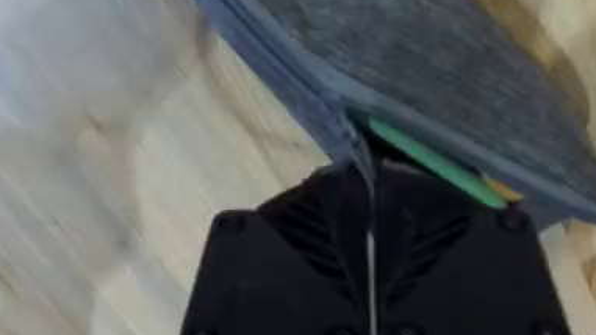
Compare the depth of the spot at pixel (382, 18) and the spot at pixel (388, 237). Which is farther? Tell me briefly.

The spot at pixel (382, 18).

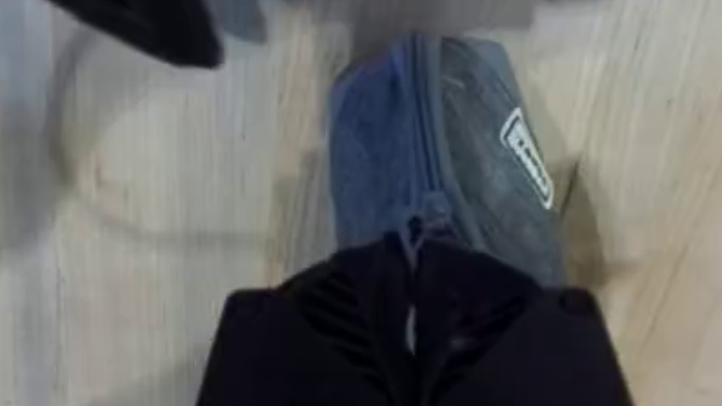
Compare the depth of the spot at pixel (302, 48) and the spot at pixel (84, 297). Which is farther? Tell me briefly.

The spot at pixel (84, 297).

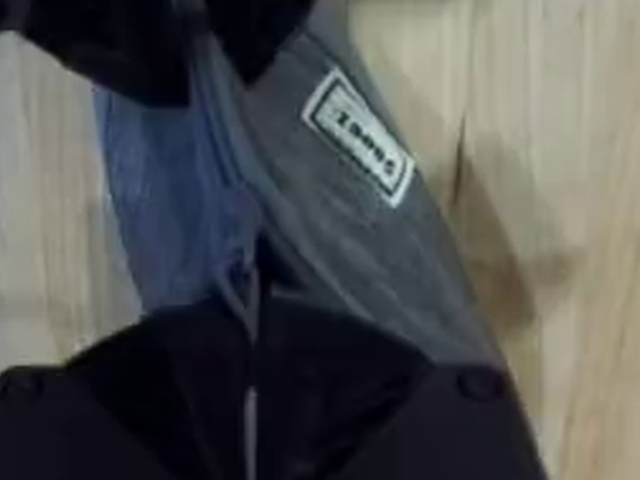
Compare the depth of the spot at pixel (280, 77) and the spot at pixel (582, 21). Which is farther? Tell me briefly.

The spot at pixel (582, 21).

